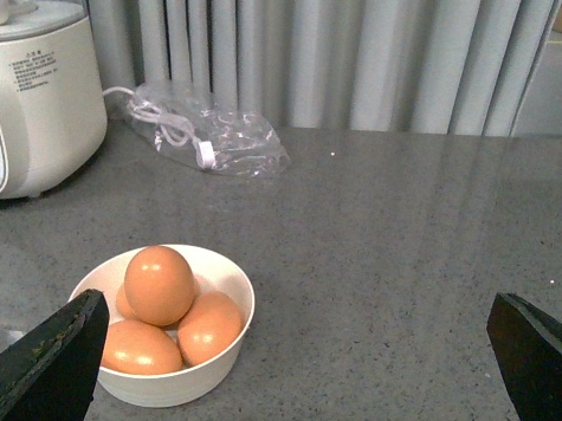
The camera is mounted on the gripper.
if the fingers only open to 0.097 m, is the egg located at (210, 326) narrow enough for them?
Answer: Yes.
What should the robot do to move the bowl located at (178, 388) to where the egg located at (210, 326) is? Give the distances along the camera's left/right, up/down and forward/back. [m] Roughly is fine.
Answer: Right 0.02 m, up 0.03 m and forward 0.02 m.
